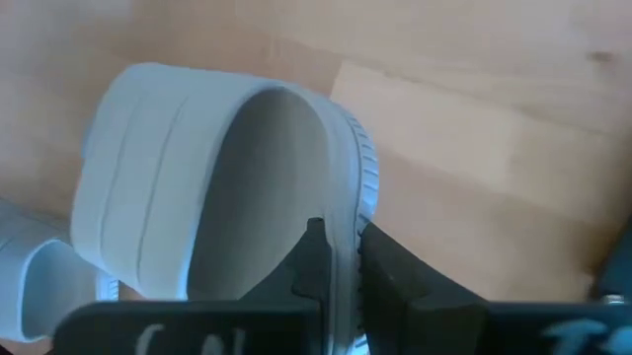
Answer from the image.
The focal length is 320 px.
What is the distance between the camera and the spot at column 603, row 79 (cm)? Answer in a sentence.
It's 16.0 centimeters away.
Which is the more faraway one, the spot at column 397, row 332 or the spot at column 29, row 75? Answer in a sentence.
The spot at column 29, row 75 is further.
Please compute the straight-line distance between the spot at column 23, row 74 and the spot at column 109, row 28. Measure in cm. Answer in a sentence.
They're about 10.8 centimeters apart.
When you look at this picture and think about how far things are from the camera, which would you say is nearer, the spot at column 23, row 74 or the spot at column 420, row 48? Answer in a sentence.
The spot at column 420, row 48 is closest.
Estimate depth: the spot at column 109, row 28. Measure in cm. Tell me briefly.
25.9 centimeters from the camera.
